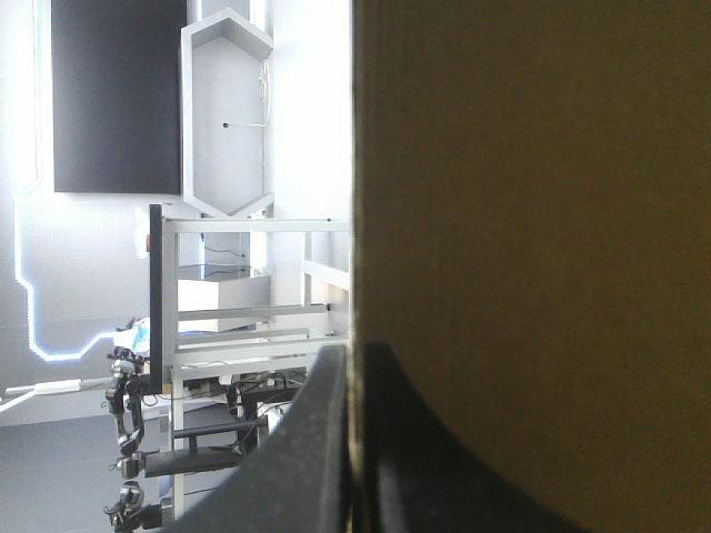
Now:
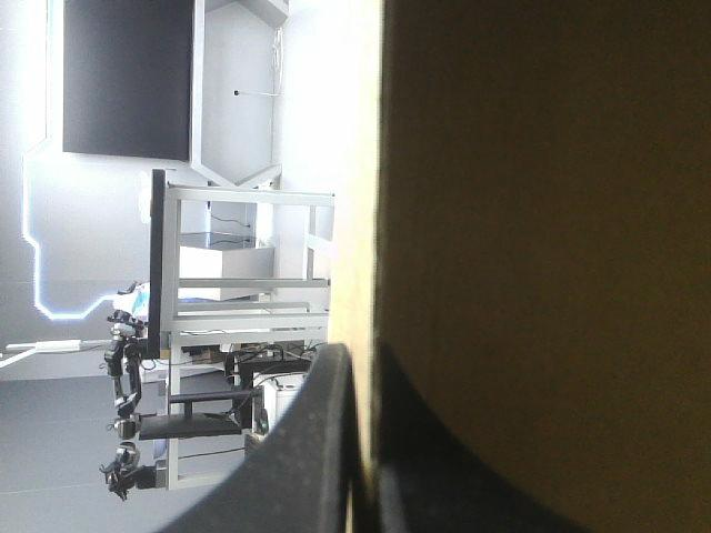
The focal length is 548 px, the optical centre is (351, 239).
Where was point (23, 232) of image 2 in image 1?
[16, 276]
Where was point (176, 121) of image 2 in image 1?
[166, 156]
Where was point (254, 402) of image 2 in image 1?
[259, 432]
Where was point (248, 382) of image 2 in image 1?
[251, 413]
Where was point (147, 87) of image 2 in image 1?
[136, 123]
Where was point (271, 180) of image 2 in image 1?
[264, 209]
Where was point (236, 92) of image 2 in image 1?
[225, 125]
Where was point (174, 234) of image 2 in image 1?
[173, 268]
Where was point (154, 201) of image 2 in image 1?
[152, 236]
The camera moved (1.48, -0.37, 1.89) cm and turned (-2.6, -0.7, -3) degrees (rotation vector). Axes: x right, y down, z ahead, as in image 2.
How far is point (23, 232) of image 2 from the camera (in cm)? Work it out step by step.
Same point in image 1: (16, 276)
Lens distortion: small
With the camera's turn undone = (16, 276) rotated by (2.6, 0.7, 3) degrees = (25, 234)
Parallax in x = 25 - 23 = 2 px, too small to triangulate
Estimated depth ≈ 480.8 cm
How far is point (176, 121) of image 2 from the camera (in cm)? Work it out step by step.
Same point in image 1: (166, 156)
Lens distortion: small
With the camera's turn undone = (166, 156) rotated by (2.6, 0.7, 3) degrees = (177, 121)
Parallax in x = 177 - 176 = 1 px, too small to triangulate
Estimated depth ≈ 520.6 cm
